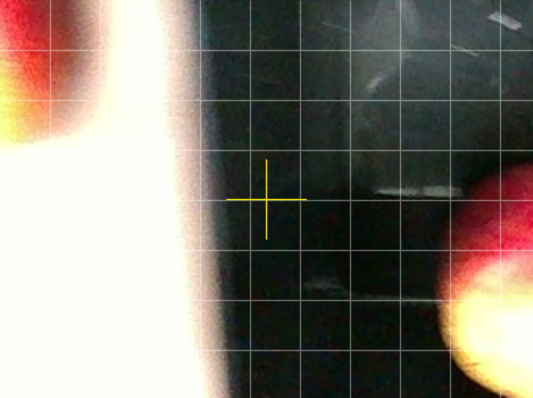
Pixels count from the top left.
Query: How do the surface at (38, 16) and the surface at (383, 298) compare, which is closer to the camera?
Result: The surface at (38, 16).
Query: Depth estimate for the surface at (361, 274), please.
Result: About 0.305 metres.
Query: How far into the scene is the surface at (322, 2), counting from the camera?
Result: About 0.253 metres.
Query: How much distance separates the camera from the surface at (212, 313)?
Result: About 0.214 metres.
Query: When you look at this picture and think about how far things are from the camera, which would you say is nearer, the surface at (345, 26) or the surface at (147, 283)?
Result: The surface at (345, 26).
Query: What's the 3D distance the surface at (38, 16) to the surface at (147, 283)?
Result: About 0.129 metres.
